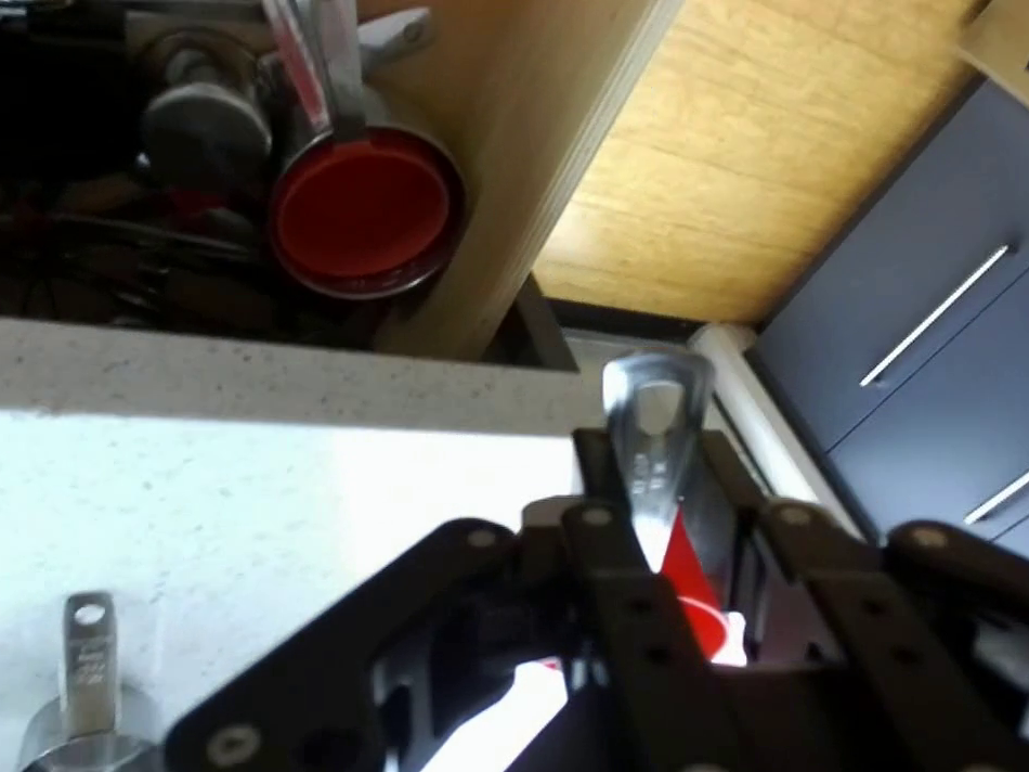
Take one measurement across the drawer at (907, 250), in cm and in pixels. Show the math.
Actual size ~ 26.3 cm
Endpoints: (871, 211), (970, 318)
Size in pixels = sqrt((970 - 871)**2 + (318 - 211)**2) = 146 px
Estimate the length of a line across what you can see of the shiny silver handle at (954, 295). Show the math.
Actual size ~ 34.0 cm
Endpoints: (860, 386), (1008, 245)
Size in pixels = sqrt((1008 - 860)**2 + (386 - 245)**2) = 204 px
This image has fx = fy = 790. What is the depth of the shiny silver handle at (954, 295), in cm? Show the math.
Distance from the camera = focal length * actual size / size in pixels = 790 * 34.0 / 204 = 131.7 cm
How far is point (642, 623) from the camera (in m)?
0.094
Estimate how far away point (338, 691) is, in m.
0.089
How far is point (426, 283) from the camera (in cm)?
37.0
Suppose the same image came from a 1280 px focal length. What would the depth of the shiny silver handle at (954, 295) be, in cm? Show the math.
Distance from the camera = focal length * actual size / size in pixels = 1280 * 34.0 / 204 = 213.3 cm
